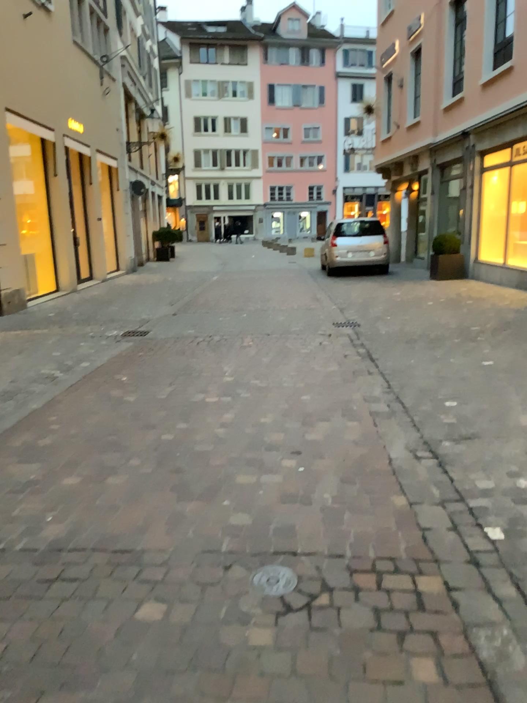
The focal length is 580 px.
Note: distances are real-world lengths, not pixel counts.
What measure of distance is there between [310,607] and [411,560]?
52 cm

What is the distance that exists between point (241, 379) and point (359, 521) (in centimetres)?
245

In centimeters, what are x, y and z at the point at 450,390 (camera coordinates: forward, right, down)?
(443, 144, 35)

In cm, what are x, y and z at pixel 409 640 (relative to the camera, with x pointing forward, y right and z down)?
(184, 47, 94)

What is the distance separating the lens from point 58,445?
363cm

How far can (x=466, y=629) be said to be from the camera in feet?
6.22

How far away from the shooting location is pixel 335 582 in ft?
7.02

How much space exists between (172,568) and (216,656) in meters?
0.52

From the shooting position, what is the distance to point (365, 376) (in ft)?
16.1

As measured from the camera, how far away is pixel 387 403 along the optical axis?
13.9 ft

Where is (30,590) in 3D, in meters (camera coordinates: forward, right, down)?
(2.14, -0.86, 0.91)

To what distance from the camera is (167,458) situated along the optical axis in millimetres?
3334

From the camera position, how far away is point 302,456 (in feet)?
11.0

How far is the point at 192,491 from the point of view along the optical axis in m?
2.90

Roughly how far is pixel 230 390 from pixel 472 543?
2.53 metres

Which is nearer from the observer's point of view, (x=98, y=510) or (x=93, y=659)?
(x=93, y=659)

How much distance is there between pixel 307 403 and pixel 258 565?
6.86 feet

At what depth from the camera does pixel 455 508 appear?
8.89 ft

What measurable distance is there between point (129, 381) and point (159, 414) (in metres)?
0.95
